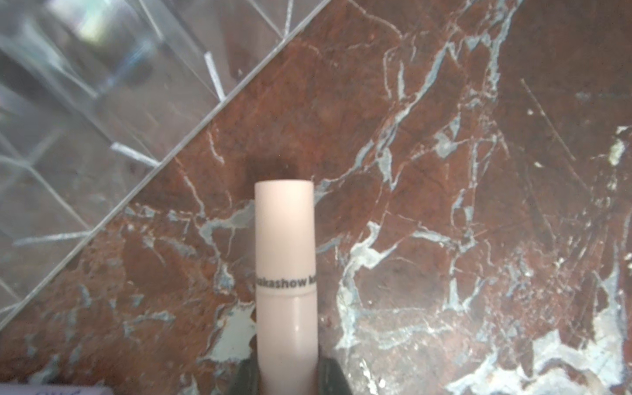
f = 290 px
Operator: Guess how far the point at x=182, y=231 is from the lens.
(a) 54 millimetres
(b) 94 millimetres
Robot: (b) 94 millimetres
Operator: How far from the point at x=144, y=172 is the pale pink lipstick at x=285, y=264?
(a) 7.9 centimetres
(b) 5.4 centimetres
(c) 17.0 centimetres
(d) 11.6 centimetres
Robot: (b) 5.4 centimetres
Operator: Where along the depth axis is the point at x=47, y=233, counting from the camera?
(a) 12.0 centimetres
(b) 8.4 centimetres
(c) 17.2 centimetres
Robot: (b) 8.4 centimetres
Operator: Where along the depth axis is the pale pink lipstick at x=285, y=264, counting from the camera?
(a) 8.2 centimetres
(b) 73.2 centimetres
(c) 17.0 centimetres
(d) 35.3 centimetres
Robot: (a) 8.2 centimetres
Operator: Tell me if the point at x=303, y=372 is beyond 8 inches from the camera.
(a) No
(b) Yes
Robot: (a) No
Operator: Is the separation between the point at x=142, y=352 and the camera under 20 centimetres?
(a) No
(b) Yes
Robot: (b) Yes
